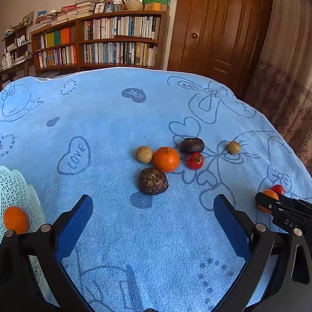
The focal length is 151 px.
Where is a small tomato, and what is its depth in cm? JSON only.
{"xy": [195, 161], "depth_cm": 22.3}
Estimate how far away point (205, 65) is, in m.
1.18
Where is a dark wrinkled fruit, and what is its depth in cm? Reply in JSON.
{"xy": [153, 181], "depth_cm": 19.1}
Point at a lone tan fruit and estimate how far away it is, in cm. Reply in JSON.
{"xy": [234, 147], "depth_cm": 26.2}
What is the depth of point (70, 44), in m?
1.10
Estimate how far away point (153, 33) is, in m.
0.95
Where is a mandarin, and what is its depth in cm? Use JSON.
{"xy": [166, 159], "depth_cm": 21.0}
